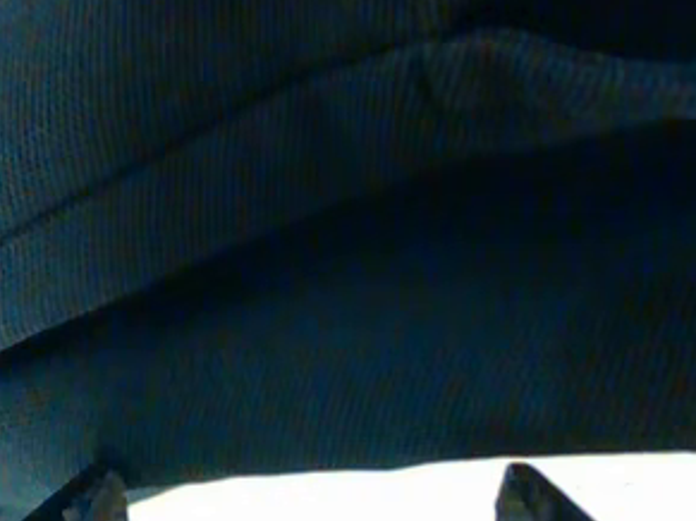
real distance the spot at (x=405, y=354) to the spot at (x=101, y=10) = 5 centimeters.
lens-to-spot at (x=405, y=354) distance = 10 centimeters.
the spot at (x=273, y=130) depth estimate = 9 centimeters.
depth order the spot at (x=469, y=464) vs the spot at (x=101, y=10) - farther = The spot at (x=469, y=464).
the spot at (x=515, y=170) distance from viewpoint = 9 centimeters.
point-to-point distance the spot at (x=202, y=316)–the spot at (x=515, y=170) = 4 centimeters.
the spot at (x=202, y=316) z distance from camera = 10 centimeters.
